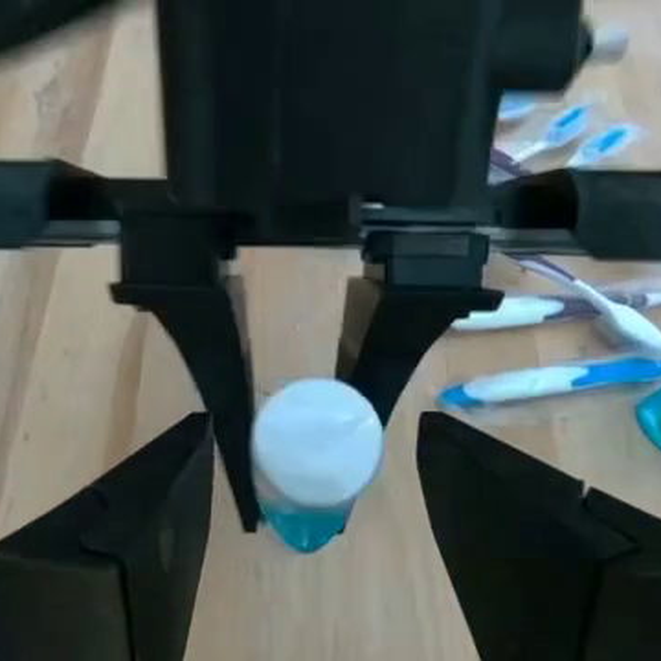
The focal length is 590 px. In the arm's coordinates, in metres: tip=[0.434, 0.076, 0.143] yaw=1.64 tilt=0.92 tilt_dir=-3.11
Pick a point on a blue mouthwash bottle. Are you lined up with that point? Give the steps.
Blue mouthwash bottle: pixel (318, 434)
Where the gripper would land if lowered straight down: (315, 433)
Error right in the picture ≈ 0.000 m
Error up in the picture ≈ -0.002 m
Picture right, in the arm's axes = (cos(yaw), sin(yaw)) = (cos(1.64), sin(1.64)) = (-0.069, 0.998)
Picture up, in the arm's axes = (-sin(yaw), cos(yaw)) = (-0.998, -0.069)
Move = error right × picture right + error up × picture up = 0.000 × (-0.069, 0.998) + (-0.002) × (-0.998, -0.069) = (0.002, 0.000) m
Target = tip + move = (0.434, 0.076) + (0.002, 0.000) = (0.436, 0.076) m
Length of the move = √(0.002² + 0.000²) = 0.002 m
Lined up (within 0.02 m)? 0.002 < 0.02, so yes
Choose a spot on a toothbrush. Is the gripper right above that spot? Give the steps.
Toothbrush: pixel (526, 311)
Where the gripper would land if lowered straight down: (315, 433)
Error right in the picture ≈ 0.124 m
Error up in the picture ≈ 0.118 m
Picture right, in the arm's axes = (cos(yaw), sin(yaw)) = (cos(1.64), sin(1.64)) = (-0.069, 0.998)
Picture up, in the arm's axes = (-sin(yaw), cos(yaw)) = (-0.998, -0.069)
Move = error right × picture right + error up × picture up = 0.124 × (-0.069, 0.998) + 0.118 × (-0.998, -0.069) = (-0.126, 0.116) m
Target = tip + move = (0.434, 0.076) + (-0.126, 0.116) = (0.308, 0.192) m
Length of the move = √((-0.126)² + 0.116²) = 0.171 m
Lined up (within 0.02 m)? 0.171 ≥ 0.02, so no
